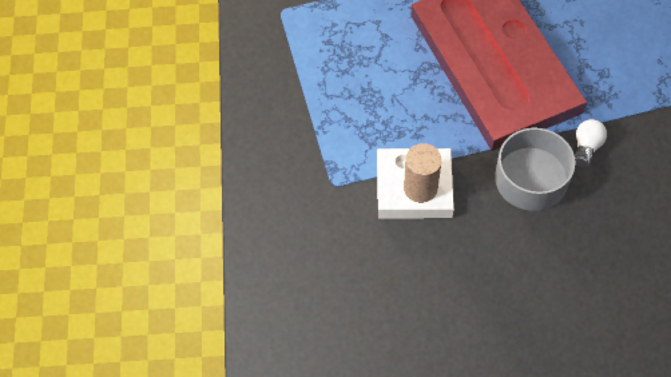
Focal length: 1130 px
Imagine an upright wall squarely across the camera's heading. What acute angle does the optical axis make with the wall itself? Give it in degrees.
28°
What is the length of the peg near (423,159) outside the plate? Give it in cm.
5.9 centimeters
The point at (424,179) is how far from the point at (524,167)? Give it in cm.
13.9 centimeters
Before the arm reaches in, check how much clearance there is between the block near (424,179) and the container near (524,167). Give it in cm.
4.6 centimeters
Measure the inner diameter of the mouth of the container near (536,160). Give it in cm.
7.2 centimeters
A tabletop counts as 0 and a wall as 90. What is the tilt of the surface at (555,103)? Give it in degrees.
0°
